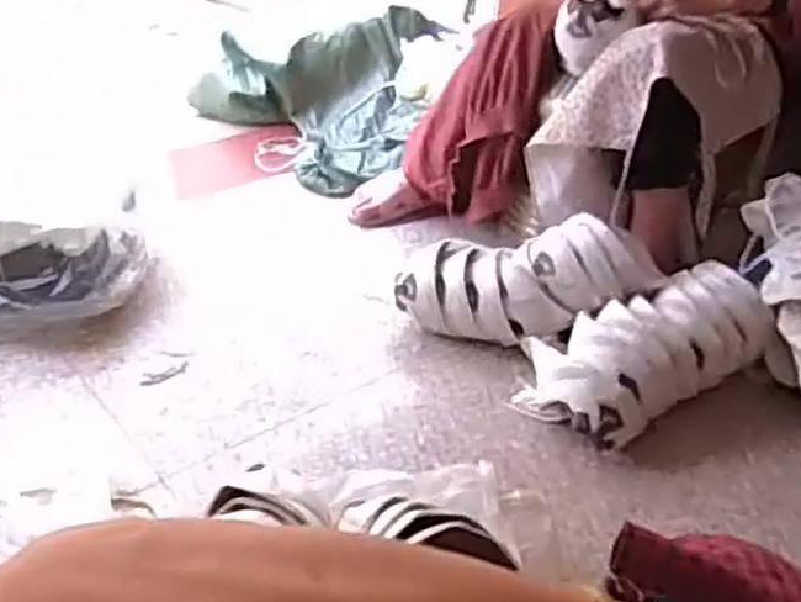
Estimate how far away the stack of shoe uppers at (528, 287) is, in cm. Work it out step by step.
Edge pixels: (399, 308), (652, 260)
Real span ≈ 38.9 cm
Apparent span = √((652 − 399)² + (308 − 260)²) = 258 px
Focal length ≈ 880 px
Distance = focal length × real span / apparent span = 880 × 38.9 / 258 = 132.7 cm
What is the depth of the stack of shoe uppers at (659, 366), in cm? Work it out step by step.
Edge pixels: (512, 406), (759, 291)
Real span ≈ 39.1 cm
Apparent span = √((759 − 512)² + (406 − 291)²) = 272 px
Distance = focal length × real span / apparent span = 880 × 39.1 / 272 = 126.5 cm
